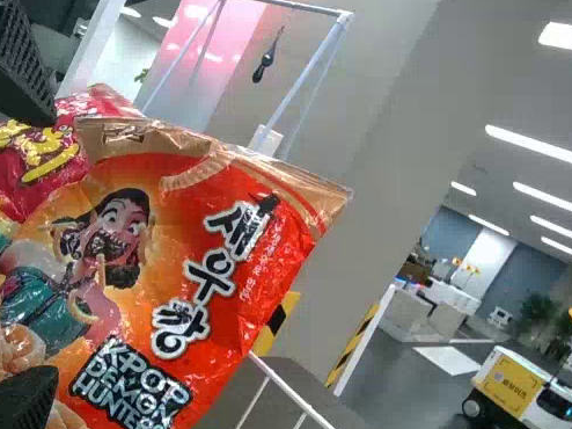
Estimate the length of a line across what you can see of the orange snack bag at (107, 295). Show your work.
Physical size ≈ 13.9 cm
Edge pixels: (13, 236), (230, 374)
Size in the image = √((230 - 13)² + (374 - 236)²) = 257 px
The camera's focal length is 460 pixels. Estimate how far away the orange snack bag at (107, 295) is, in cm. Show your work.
Distance = focal length · physical size / size in the image = 460 · 13.9 / 257 = 24.9 cm
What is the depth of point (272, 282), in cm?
23.1
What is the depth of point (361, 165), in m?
1.393
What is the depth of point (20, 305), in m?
0.233
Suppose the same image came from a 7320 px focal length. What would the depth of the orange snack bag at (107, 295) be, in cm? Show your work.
Distance = focal length · physical size / size in the image = 7320 · 13.9 / 257 = 395.9 cm
